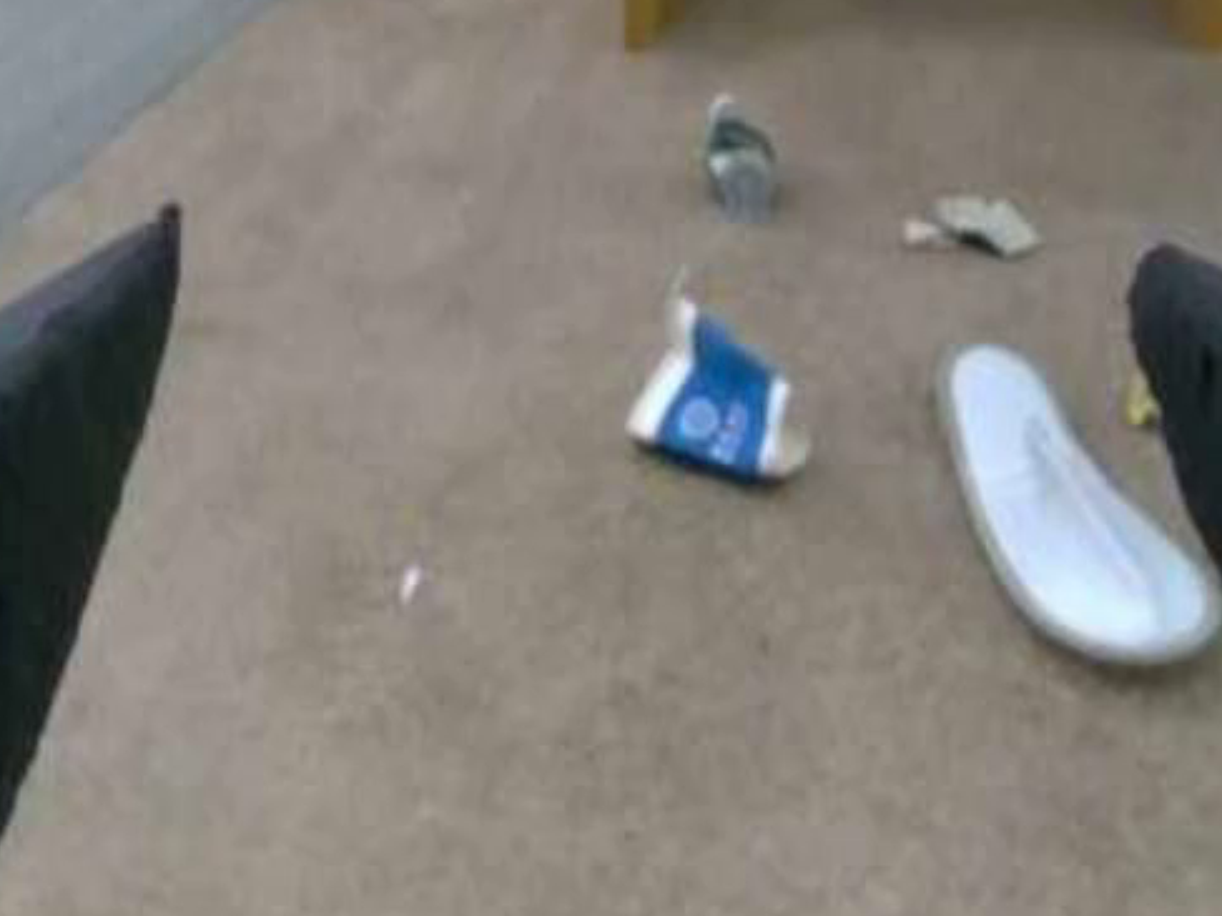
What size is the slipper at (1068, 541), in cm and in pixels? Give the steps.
Physical span: about 23.9 cm
Opposite edges: (936, 380), (1168, 661)
Span in pixels = sqrt((1168 - 936)^2 + (661 - 380)^2) = 364 px
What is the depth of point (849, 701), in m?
0.690
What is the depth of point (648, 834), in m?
0.631
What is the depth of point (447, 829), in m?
0.643
